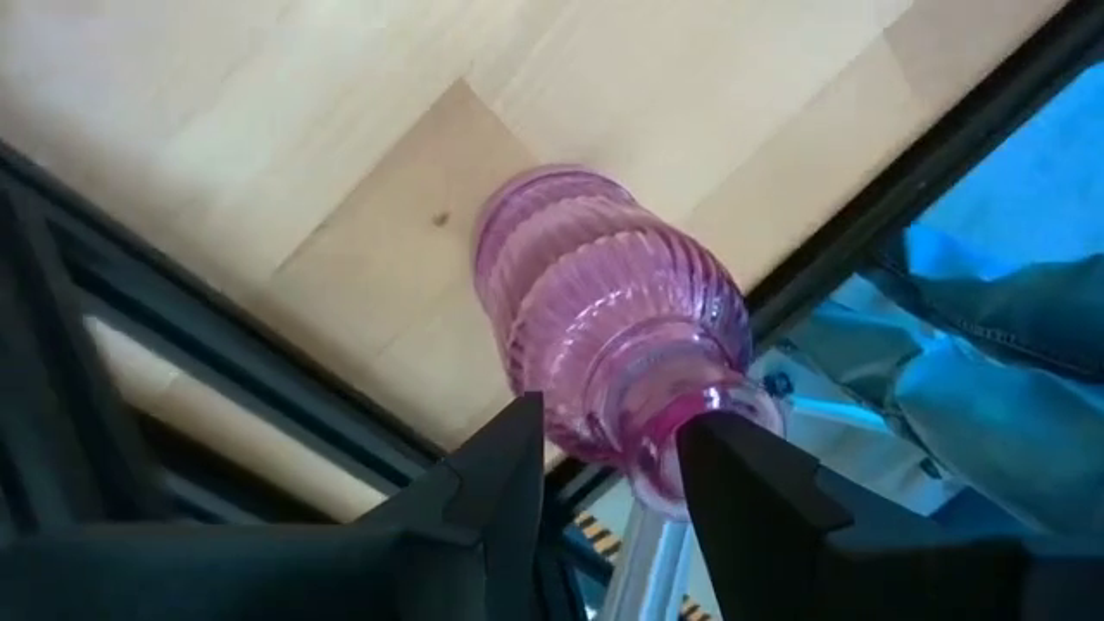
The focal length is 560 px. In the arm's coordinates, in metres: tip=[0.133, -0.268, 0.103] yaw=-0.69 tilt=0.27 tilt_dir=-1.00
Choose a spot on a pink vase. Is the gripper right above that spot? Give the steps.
Pink vase: at (611, 301)
Going straight down, the gripper lands at: (577, 362)
Error right in the picture ≈ 0.010 m
Error up in the picture ≈ 0.011 m
Picture right, in the arm's axes = (cos(yaw), sin(yaw)) = (cos(-0.69), sin(-0.69)) = (0.771, -0.637)
Picture up, in the arm's axes = (-sin(yaw), cos(yaw)) = (0.637, 0.771)
Move = error right · picture right + error up · picture up = 0.010 · (0.771, -0.637) + 0.011 · (0.637, 0.771) = (0.015, 0.002) m
Target = tip + move = (0.133, -0.268) + (0.015, 0.002) = (0.148, -0.266) m
Distance to move = √(0.015² + 0.002²) = 0.015 m
Lined up (within 0.02 m)? 0.015 < 0.02, so yes
